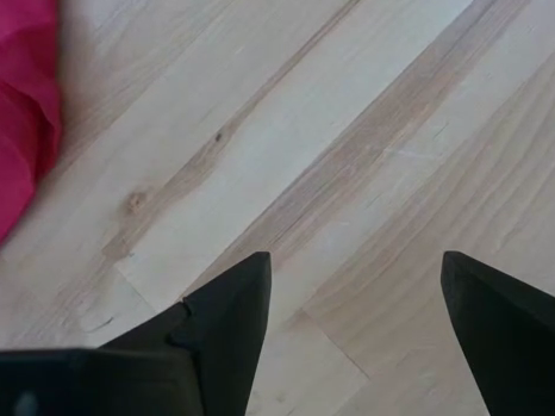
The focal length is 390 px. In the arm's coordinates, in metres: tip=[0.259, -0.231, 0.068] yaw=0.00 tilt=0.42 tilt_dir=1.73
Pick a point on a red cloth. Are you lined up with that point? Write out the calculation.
Red cloth: at (0, 92)
Where the gripper would land: (357, 255)
Error right in the image ~ -0.170 m
Error up in the image ~ 0.078 m
Image right, in the arm's axes = (cos(yaw), sin(yaw)) = (cos(0.00), sin(0.00)) = (1.000, 0.000)
Image up, in the arm's axes = (-sin(yaw), cos(yaw)) = (0.000, 1.000)
Move = error right * image right + error up * image up = -0.170 * (1.000, 0.000) + 0.078 * (0.000, 1.000) = (-0.170, 0.078) m
Target = tip + move = (0.259, -0.231) + (-0.170, 0.078) = (0.089, -0.153) m
Distance to move = sqrt((-0.170)**2 + 0.078**2) = 0.187 m
Lined up (within 0.02 m)? 0.187 >= 0.02, so no
